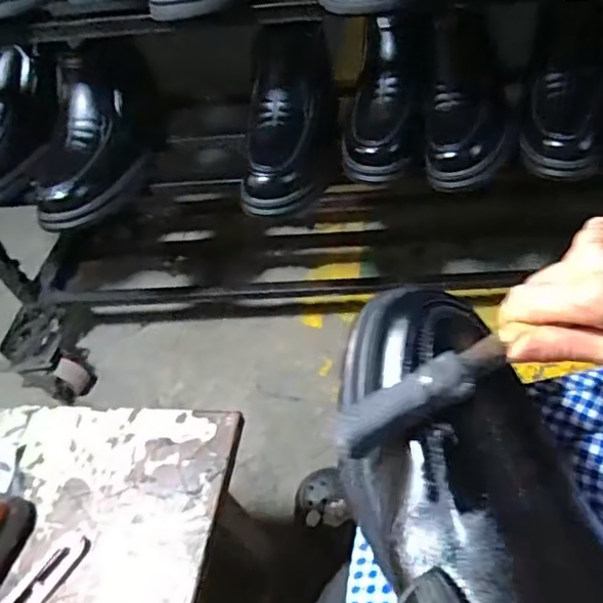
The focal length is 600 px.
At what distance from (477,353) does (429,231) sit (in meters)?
0.72

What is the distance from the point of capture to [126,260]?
3.789 ft

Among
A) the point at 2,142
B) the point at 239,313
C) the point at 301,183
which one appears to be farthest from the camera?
the point at 239,313

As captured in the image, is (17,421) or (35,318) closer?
(17,421)

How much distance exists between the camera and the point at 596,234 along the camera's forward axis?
283 mm

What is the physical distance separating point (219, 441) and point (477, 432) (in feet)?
0.89

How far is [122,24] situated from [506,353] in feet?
1.83

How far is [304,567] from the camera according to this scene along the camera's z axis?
71.2 cm

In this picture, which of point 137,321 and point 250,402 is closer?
point 250,402

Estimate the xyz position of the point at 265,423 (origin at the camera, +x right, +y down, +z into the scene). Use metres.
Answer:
(-0.051, 0.187, 0.984)

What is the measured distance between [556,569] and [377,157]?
0.50 meters

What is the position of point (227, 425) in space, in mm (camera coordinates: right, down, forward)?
(-58, 101, 529)

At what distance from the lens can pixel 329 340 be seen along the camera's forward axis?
1.03m

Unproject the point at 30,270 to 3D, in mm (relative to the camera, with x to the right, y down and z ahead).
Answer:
(-484, -63, 1162)

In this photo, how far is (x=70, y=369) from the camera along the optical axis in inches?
40.16

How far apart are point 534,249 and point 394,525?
840mm

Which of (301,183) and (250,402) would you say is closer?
(301,183)

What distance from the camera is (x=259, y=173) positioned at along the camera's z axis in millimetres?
660

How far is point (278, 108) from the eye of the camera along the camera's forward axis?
69.2 cm

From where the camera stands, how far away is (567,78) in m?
0.66

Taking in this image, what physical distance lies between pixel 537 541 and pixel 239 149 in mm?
699

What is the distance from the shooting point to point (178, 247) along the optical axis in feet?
3.67

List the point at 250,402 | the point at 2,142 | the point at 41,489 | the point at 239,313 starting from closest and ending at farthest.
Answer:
the point at 41,489, the point at 2,142, the point at 250,402, the point at 239,313
